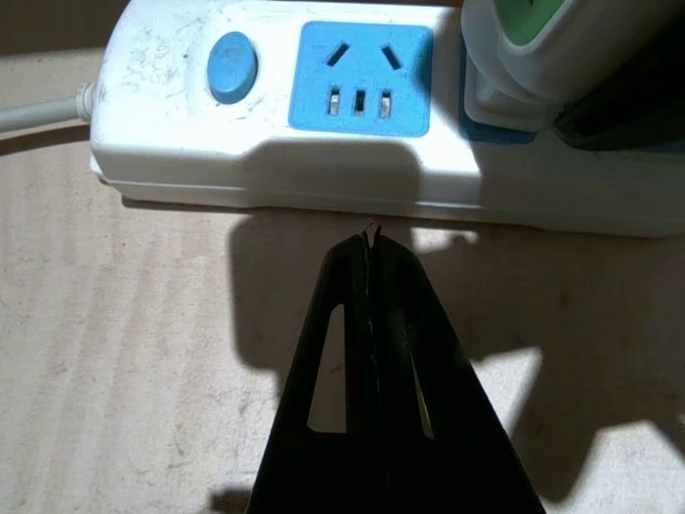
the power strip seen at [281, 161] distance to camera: 0.142 m.
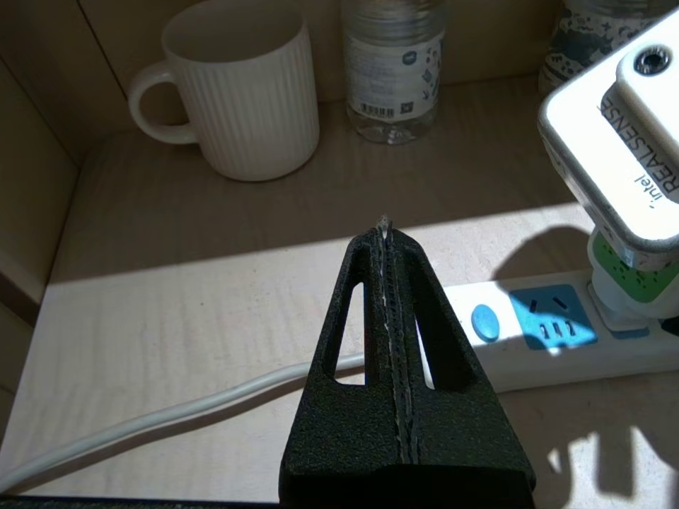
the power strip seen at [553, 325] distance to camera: 0.211 m.
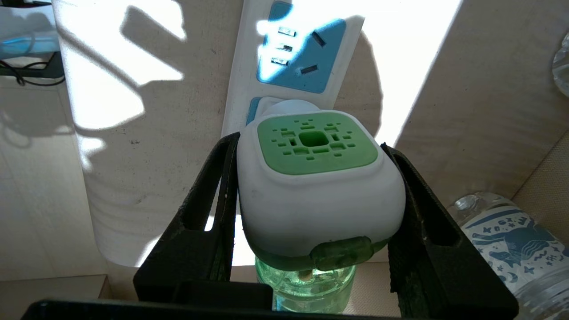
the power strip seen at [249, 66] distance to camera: 0.159 m.
